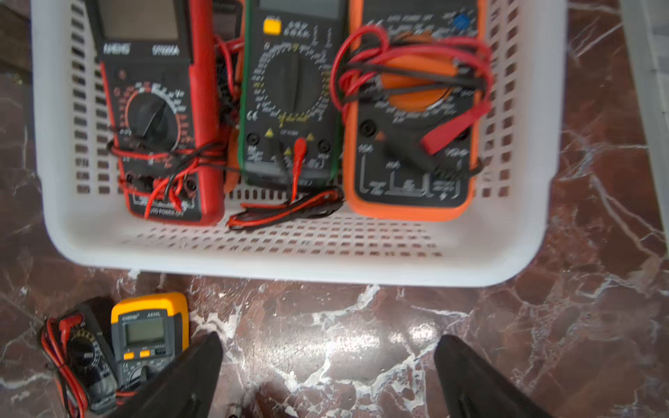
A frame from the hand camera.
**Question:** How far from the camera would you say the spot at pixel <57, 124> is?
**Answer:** 18.0 cm

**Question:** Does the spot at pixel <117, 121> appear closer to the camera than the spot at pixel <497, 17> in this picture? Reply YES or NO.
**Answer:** NO

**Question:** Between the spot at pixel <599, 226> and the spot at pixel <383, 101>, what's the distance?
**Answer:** 25.6 cm

